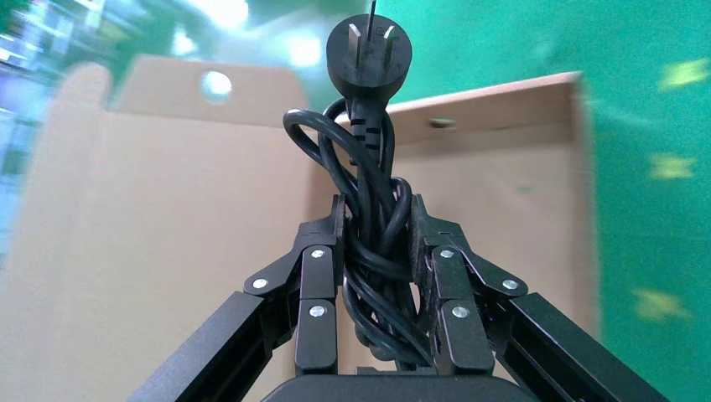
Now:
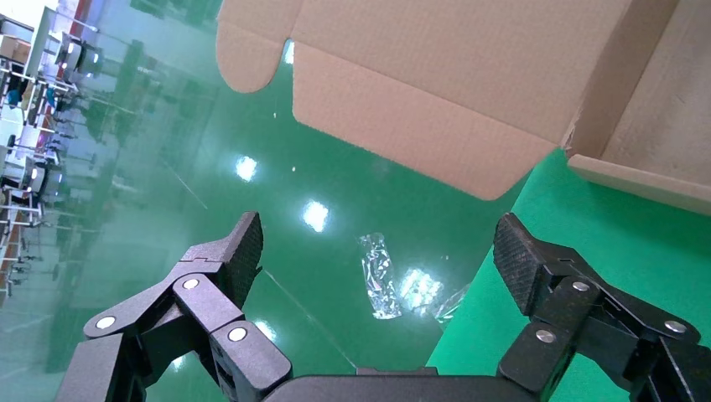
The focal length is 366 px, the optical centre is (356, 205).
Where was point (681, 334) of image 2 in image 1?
on the gripper
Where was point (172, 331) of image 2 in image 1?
on the gripper
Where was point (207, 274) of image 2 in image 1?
on the gripper
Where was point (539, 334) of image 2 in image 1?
on the gripper
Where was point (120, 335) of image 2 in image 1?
on the gripper
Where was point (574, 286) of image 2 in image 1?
on the gripper
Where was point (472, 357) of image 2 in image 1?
out of view
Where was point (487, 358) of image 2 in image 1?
out of view
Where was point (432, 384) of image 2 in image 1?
on the gripper
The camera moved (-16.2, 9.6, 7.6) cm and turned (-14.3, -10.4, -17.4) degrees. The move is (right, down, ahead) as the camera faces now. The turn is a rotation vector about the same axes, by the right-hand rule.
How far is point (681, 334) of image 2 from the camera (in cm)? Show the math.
In image 1: it moves with the camera, so can't triangulate
Depth by eye: about 8.9 cm
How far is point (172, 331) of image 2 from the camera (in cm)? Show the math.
In image 1: it moves with the camera, so can't triangulate
Depth by eye: about 9.8 cm
